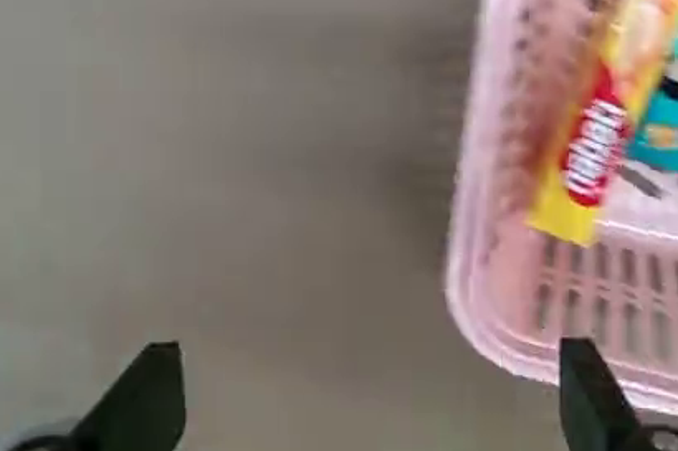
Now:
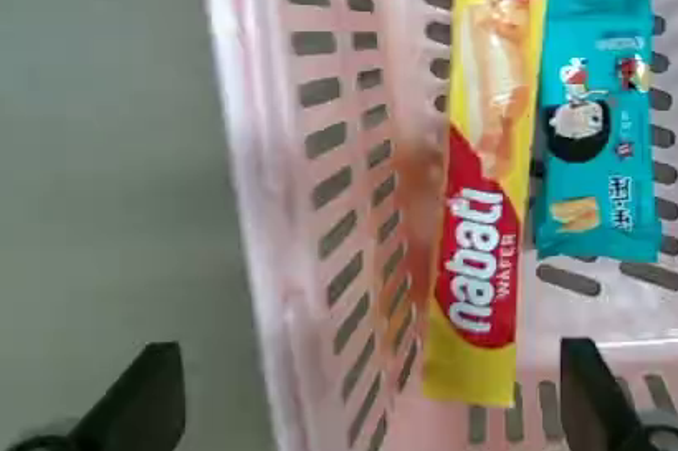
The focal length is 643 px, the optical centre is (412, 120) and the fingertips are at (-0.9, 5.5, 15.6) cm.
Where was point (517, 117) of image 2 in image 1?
[652, 63]
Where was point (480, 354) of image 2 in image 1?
[575, 206]
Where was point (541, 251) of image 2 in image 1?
[625, 154]
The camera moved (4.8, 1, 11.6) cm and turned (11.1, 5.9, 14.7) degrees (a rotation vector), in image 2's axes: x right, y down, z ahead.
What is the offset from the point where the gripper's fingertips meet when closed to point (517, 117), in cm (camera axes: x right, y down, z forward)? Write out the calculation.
Same point in image 1: (652, 63)
Lens distortion: small
Corrected for the turn = (652, 63) rotated by (-11.1, -5.9, -14.7) degrees = (573, 138)
Shift in x = 573 - 517 = 56 px
Pixels from centre = 573 - 412 = 161 px
Depth = (focal length · move right - pixels from centre · move ahead) / shift = (643 · 4.8 - 161 · 11.6) / 56 = (3086.4 - 1867.6) / 56 = 1218.8 / 56 = 21.8 cm
Right of the camera = (x - centre x) · depth / focal length = (517 - 412) · 21.8 / 643 = 3.6 cm
Down from the camera = (y - centre y) · depth / focal length = (117 - 120) · 21.8 / 643 = -0.1 cm
Offset = (right, down, depth) - fingertips = (3.6, -0.1, 21.8) - (-0.9, 5.5, 15.6) = (4.5, -5.6, 6.2) cm
Between the fingers? no
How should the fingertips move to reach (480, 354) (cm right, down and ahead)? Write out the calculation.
Same point in image 1: (575, 206)
Lens distortion: small
Corrected for the turn = (575, 206) rotated by (-11.1, -5.9, -14.7) degrees = (544, 296)
Shift in x = 544 - 480 = 64 px
Pixels from centre = 544 - 412 = 132 px
Depth = (focal length · move right - pixels from centre · move ahead) / shift = (643 · 4.8 - 132 · 11.6) / 64 = (3086.4 - 1531.2) / 64 = 1555.2 / 64 = 24.3 cm
Right of the camera = (x - centre x) · depth / focal length = (480 - 412) · 24.3 / 643 = 2.6 cm
Down from the camera = (y - centre y) · depth / focal length = (354 - 120) · 24.3 / 643 = 8.8 cm
Offset = (right, down, depth) - fingertips = (2.6, 8.8, 24.3) - (-0.9, 5.5, 15.6) = (3.5, 3.3, 8.7) cm
Between the fingers? no
